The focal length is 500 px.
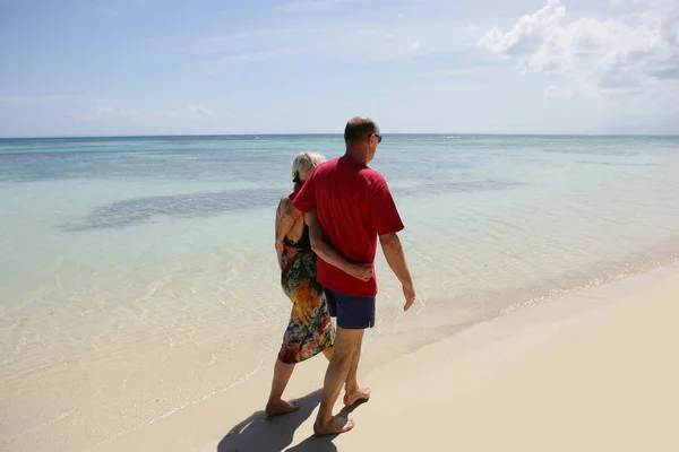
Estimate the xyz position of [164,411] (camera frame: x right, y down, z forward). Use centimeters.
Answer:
(-123, 131, 353)

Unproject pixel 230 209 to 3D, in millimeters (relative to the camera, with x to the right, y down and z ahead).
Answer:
(-2543, -382, 11695)

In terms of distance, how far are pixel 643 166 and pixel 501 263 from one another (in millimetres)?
22048

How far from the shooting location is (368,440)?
292cm

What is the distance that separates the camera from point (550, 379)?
3373mm

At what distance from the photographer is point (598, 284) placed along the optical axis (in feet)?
19.6

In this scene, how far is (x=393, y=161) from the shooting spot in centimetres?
2959

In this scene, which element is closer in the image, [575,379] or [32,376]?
[575,379]

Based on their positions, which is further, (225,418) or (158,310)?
(158,310)

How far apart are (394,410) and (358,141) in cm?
174

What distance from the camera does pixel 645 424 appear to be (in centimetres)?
273

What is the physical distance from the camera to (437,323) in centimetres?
494

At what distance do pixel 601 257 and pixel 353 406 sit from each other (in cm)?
534

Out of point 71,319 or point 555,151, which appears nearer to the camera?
point 71,319

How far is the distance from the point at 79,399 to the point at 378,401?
87.1 inches

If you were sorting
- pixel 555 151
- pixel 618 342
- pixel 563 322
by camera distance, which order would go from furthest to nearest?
pixel 555 151
pixel 563 322
pixel 618 342

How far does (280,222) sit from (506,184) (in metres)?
14.7

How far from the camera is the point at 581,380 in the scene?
3295 mm

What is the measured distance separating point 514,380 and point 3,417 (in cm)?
356

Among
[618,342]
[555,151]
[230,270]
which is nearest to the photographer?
[618,342]

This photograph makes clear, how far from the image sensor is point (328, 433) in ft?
9.81

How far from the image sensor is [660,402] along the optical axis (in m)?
2.91

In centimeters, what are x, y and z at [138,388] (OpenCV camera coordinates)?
(-154, 124, 385)
